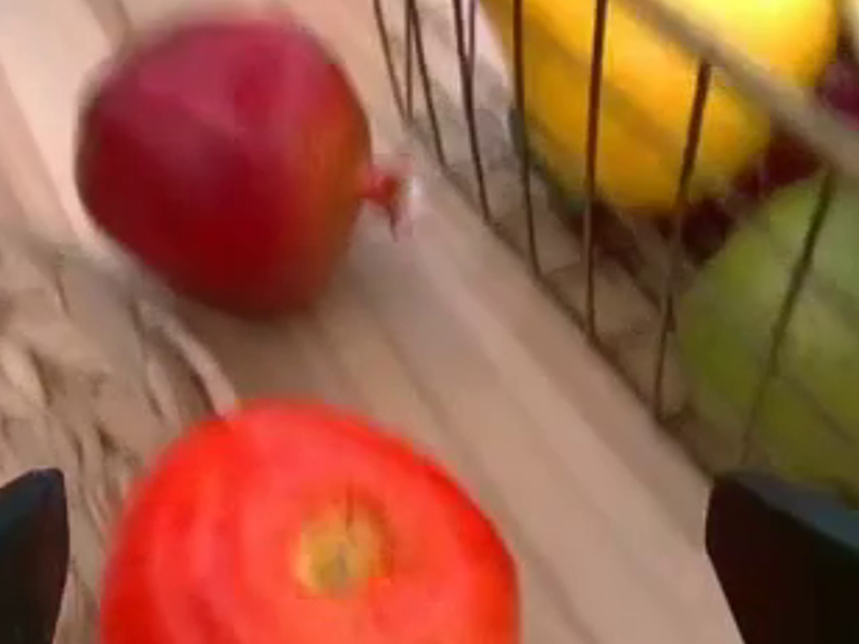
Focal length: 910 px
Estimate the darker apple at pixel x=227, y=154's real width, not how big it looks in the image. Measure in mm. Leave out the unit. Answer: 76
What distance separates the darker apple at pixel x=227, y=154 from the camera in mm? Leave out the unit. Answer: 218
what is distance of the green pear at pixel x=840, y=372 to the camera
Measure in mm. Leave out the unit. Answer: 180
